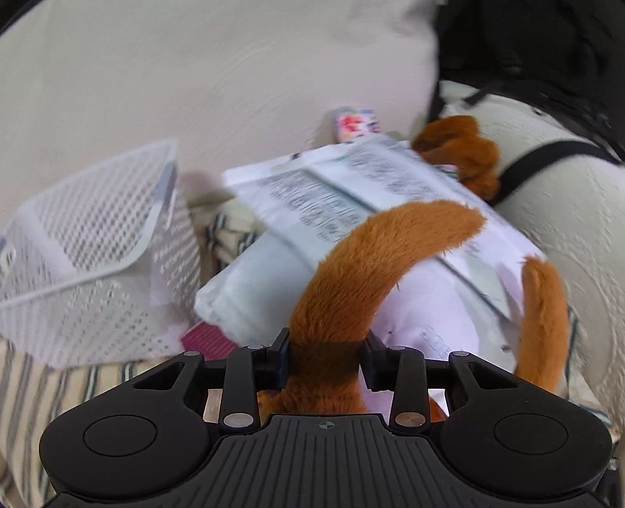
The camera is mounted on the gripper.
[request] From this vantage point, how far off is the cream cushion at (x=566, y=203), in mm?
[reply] The depth is 230 millimeters.
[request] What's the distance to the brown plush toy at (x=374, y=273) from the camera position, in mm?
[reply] Roughly 110 millimeters.
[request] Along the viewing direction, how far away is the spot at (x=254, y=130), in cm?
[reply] Roughly 37.0 centimeters from the viewpoint.
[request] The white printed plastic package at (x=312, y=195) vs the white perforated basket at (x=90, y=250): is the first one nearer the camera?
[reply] Yes.
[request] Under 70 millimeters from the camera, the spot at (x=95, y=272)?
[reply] No.
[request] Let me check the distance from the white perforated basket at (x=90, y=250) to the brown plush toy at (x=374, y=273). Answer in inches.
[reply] Roughly 17.4 inches in a straight line.
